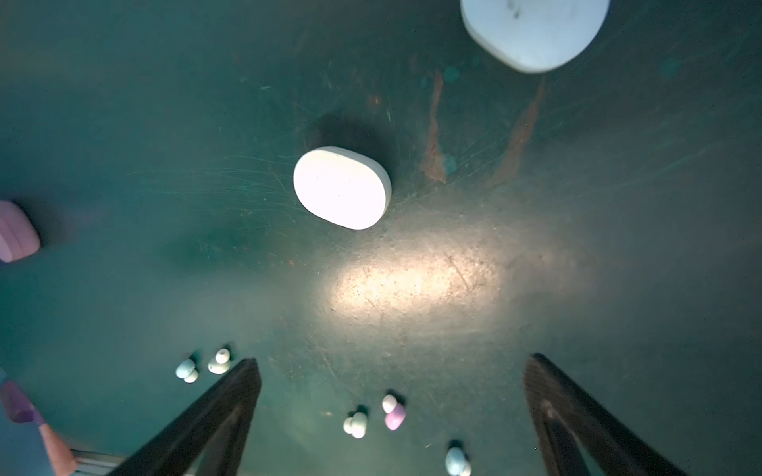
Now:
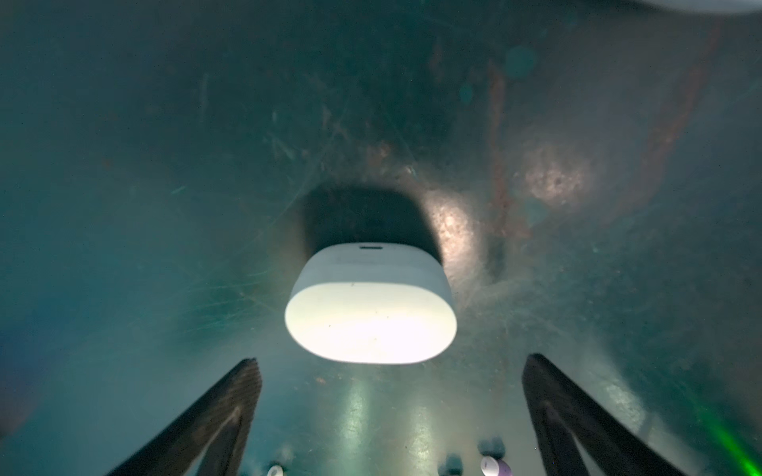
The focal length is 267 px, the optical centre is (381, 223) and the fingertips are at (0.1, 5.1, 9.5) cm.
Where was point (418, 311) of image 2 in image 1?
[367, 182]
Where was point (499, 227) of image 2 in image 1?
[428, 169]
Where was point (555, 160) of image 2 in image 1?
[464, 135]
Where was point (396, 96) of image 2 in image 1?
[390, 73]
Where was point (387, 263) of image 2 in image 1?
[359, 156]
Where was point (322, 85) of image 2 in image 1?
[357, 56]
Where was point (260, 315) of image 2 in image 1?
[274, 189]
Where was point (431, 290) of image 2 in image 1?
[377, 173]
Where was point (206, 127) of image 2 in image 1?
[294, 58]
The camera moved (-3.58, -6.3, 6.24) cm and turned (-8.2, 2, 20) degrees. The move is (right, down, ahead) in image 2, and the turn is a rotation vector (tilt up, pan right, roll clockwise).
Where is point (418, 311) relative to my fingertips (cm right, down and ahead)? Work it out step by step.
Match in image 1: (367, 182)
Lens distortion: small
With the camera's turn undone = (367, 182) rotated by (8.2, -2, -20) degrees = (337, 152)
Shift in y = 152 − 311 = -159 px
Pixels from centre = 152 − 223 = -71 px
Depth = (focal length × move down − pixels from centre × move ahead) ÷ shift = (267 × (-6.3) − (-71) × 6.24) ÷ (-159) = (-1682.1 − (-443.04)) ÷ (-159) = -1239.06 ÷ (-159) = 7.8 cm
Right of the camera ≈ 1.1 cm
Down from the camera ≈ 2.4 cm
Offset = (right, down, depth) − fingertips = (1.1, 2.4, 7.8) − (0.1, 5.1, 9.5) = (1.0, -2.7, -1.7) cm
Between the fingers? no
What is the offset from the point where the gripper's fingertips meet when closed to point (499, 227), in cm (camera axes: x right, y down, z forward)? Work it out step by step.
Match in image 1: (428, 169)
Lens distortion: small
With the camera's turn undone = (428, 169) rotated by (8.2, -2, -20) degrees = (392, 117)
Shift in y = 117 − 227 = -110 px
Pixels from centre = 117 − 223 = -106 px
Depth = (focal length × move down − pixels from centre × move ahead) ÷ shift = (267 × (-6.3) − (-106) × 6.24) ÷ (-110) = (-1682.1 − (-661.44)) ÷ (-110) = -1020.66 ÷ (-110) = 9.3 cm
Right of the camera = (x − centre x) × depth ÷ focal length = (499 − 381) × 9.3 ÷ 267 = 4.1 cm
Down from the camera = (y − centre y) × depth ÷ focal length = (227 − 223) × 9.3 ÷ 267 = 0.1 cm
Offset = (right, down, depth) − fingertips = (4.1, 0.1, 9.3) − (0.1, 5.1, 9.5) = (4.0, -5.0, -0.2) cm
Between the fingers? no
